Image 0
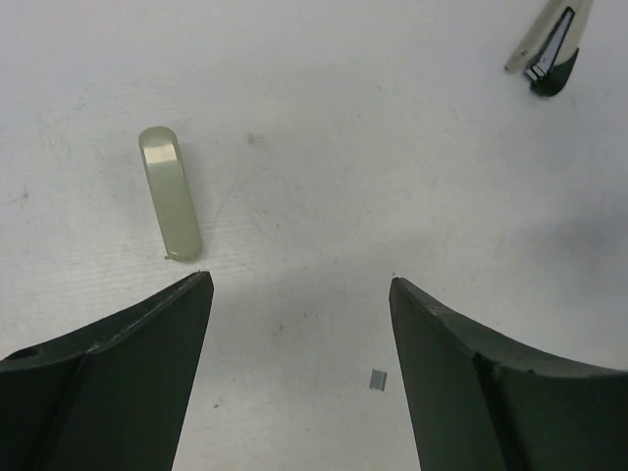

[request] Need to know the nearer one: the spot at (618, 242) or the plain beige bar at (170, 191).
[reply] plain beige bar at (170, 191)
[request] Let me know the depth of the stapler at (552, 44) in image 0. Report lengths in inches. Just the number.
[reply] 16.6
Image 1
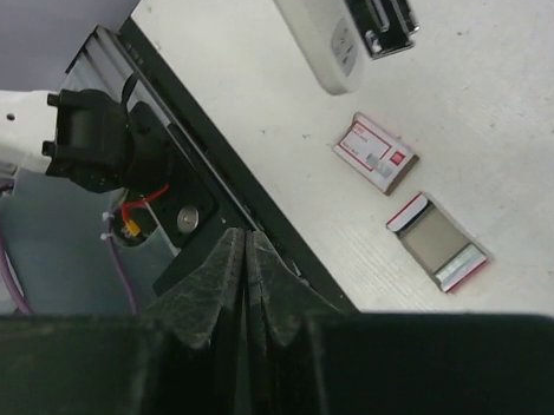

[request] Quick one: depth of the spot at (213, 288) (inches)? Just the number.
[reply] 3.7
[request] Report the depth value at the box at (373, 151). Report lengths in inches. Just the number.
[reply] 15.1
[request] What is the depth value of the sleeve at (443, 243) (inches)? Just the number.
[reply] 13.8
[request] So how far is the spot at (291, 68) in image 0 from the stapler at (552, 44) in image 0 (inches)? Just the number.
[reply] 11.6
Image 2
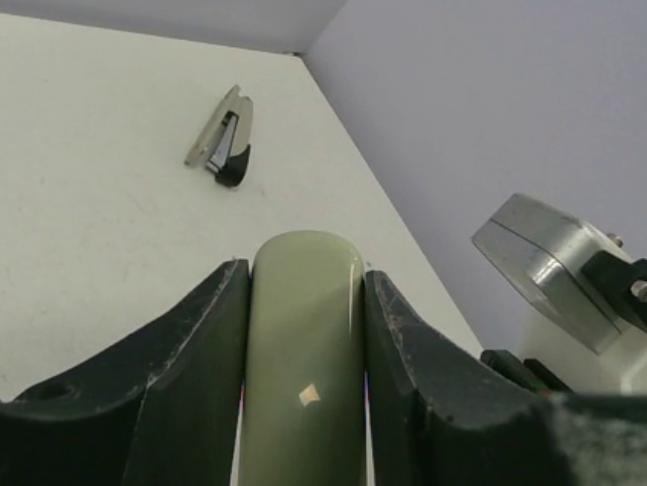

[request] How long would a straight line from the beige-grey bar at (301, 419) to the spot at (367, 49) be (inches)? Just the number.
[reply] 33.3
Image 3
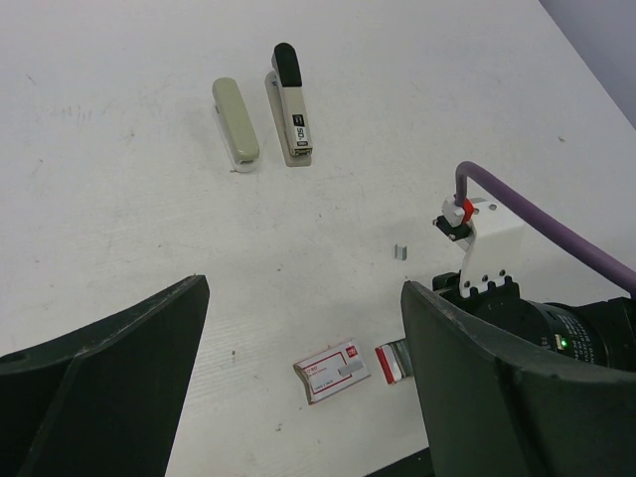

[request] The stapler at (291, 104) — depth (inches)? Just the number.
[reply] 18.2
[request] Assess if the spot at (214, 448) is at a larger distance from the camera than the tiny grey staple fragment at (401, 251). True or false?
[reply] false
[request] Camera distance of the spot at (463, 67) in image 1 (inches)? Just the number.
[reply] 14.4
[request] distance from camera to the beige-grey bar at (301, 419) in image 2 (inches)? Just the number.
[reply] 4.9
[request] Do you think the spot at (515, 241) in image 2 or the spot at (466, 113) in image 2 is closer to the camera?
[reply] spot at (515, 241) in image 2
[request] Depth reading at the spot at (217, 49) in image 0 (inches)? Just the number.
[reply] 14.0
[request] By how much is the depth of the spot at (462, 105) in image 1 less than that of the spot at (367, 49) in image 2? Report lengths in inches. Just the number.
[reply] 21.2
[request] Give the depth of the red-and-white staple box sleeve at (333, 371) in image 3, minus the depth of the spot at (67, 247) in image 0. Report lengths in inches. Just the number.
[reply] 2.6
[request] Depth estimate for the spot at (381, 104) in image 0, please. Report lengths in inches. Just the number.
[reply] 15.4
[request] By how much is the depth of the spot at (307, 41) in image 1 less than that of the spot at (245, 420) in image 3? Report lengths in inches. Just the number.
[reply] 8.4
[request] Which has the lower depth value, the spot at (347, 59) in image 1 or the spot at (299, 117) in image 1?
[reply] spot at (347, 59) in image 1
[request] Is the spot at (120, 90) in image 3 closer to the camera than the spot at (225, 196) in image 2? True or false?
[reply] true
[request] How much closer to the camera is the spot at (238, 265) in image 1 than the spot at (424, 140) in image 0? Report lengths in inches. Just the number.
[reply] 11.4
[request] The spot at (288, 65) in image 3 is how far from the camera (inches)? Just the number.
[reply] 18.5
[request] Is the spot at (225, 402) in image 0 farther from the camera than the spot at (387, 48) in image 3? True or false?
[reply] false
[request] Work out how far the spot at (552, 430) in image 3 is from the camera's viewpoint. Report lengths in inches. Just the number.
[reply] 2.2
